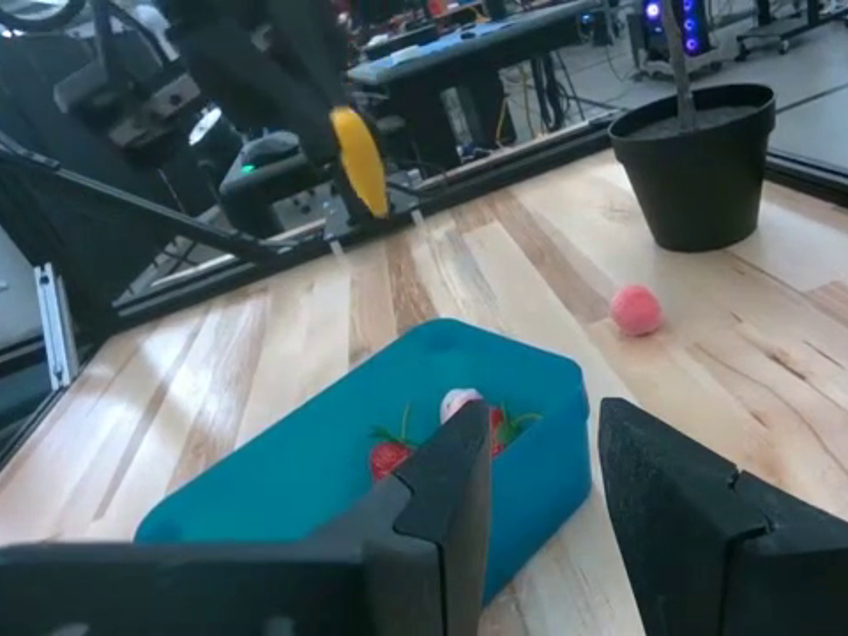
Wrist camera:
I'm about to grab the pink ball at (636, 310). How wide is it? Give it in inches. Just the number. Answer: 1.2
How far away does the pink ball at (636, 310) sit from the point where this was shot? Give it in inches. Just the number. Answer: 14.7
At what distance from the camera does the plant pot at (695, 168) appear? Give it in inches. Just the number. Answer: 15.8
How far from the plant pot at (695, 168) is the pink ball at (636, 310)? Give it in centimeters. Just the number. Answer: 11.4
